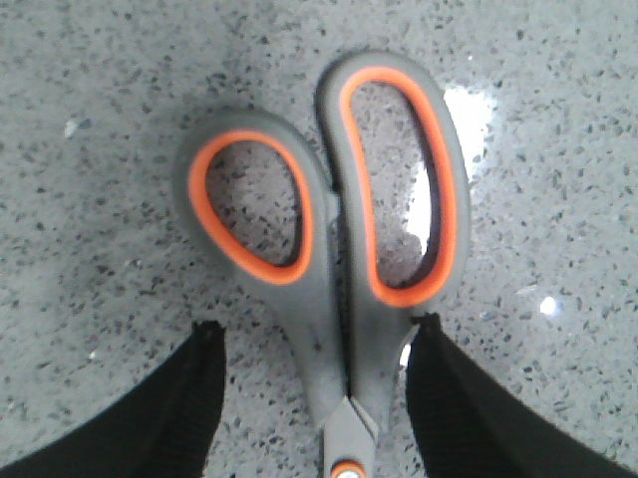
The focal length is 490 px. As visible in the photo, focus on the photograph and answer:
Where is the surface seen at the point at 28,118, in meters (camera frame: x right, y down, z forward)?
(-0.081, -0.028, 0.138)

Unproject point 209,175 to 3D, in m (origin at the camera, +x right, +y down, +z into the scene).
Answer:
(-0.031, -0.012, 0.140)

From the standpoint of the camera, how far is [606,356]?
14.6 cm

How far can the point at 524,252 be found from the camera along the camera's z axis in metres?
0.142

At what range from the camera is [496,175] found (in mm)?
139

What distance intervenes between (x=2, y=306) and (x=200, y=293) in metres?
0.058

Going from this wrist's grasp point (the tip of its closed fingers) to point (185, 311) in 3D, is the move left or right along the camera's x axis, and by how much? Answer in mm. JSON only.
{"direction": "left", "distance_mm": 39}

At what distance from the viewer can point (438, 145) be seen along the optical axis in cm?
13.0

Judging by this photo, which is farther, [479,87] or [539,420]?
[479,87]

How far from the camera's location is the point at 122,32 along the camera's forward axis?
134 mm

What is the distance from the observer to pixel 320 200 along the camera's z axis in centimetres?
13.0

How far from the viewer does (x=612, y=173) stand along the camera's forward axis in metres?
0.139

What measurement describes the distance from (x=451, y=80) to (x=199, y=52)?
0.227ft

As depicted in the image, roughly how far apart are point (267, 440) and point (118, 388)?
0.048 meters

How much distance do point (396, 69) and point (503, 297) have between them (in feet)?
0.237

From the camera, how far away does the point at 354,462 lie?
0.473 feet

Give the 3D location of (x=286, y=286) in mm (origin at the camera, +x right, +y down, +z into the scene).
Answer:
(-9, 18, 133)

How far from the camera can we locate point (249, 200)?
0.463 feet

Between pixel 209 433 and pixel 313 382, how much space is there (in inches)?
1.68

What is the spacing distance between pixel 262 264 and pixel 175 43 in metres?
0.065

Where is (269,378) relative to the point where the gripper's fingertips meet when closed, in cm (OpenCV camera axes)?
(-1.5, 1.5, 3.2)

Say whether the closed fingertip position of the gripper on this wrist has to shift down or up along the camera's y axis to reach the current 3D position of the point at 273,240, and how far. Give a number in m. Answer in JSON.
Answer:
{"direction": "up", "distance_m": 0.027}

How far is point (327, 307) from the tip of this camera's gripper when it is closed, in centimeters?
2.0

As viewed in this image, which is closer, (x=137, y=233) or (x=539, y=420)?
(x=539, y=420)
